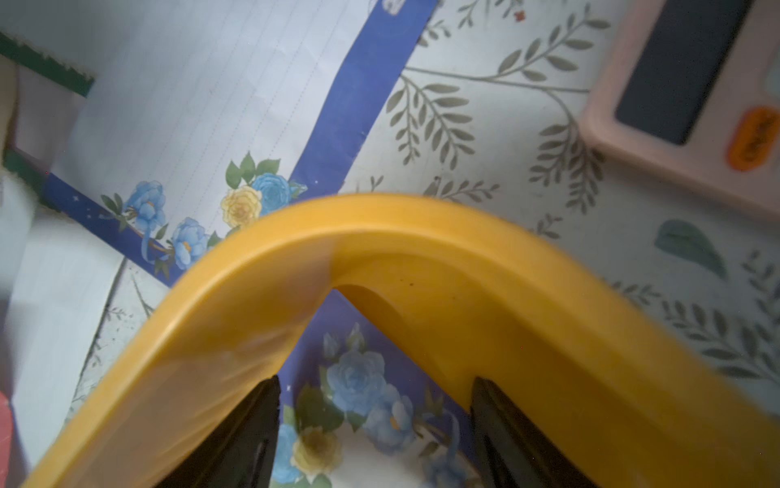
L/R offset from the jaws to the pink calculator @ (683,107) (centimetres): right: 8.4
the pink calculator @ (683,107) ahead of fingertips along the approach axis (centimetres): 2.1
